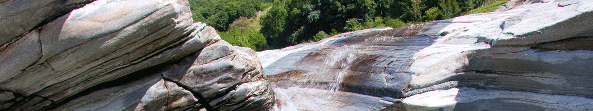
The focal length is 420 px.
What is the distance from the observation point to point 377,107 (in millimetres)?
7486

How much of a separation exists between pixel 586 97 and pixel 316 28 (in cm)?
4054

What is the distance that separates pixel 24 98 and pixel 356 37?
8.84 meters

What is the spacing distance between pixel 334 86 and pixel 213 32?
2.71m

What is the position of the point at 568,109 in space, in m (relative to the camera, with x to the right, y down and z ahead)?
(4.28, 0.85, 6.15)

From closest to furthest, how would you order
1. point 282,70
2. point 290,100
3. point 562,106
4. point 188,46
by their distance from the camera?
point 562,106
point 188,46
point 290,100
point 282,70

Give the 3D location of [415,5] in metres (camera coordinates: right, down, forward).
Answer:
(8.46, -3.59, 28.85)

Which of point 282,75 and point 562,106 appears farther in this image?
point 282,75

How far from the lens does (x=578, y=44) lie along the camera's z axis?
6250 mm

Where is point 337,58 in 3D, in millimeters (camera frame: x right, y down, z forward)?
(1043, 70, 10330)

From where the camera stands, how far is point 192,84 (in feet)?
25.2

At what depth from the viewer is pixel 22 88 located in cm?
673

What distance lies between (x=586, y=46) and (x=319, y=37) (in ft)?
101

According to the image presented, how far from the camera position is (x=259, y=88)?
8333mm

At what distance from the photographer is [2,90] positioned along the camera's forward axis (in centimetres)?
666

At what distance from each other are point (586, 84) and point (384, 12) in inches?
1231

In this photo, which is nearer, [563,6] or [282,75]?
[563,6]

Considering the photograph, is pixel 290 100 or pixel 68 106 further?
pixel 290 100

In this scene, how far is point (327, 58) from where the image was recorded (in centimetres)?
1063

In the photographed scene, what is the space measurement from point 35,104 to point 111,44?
5.47ft

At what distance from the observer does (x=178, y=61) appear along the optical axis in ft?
25.4

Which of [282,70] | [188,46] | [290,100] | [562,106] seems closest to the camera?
[562,106]

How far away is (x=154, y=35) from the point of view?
22.4 feet
